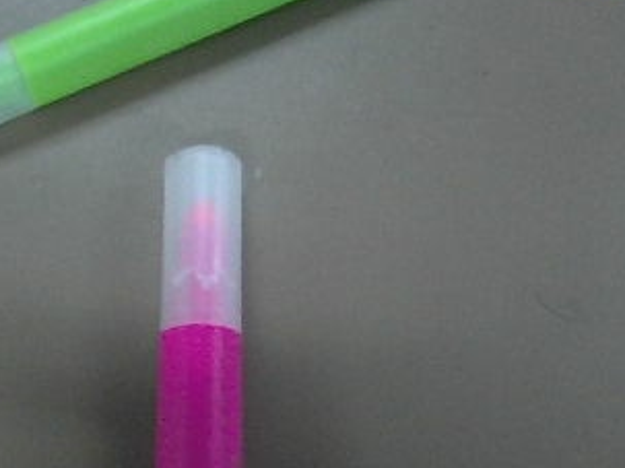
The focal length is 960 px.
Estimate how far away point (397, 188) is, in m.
0.20
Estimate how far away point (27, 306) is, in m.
0.19
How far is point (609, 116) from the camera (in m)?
0.20
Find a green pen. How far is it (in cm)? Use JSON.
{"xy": [46, 62], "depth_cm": 19.0}
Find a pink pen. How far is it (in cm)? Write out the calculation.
Pixel: (196, 438)
Edge pixels: (156, 438), (241, 440)
Size in pixels = sqrt((241 - 156)**2 + (440 - 438)**2) = 85 px
Real size ~ 1.5 cm
Depth = focal length * real size / size in pixels = 960 * 1.5 / 85 = 16.9 cm
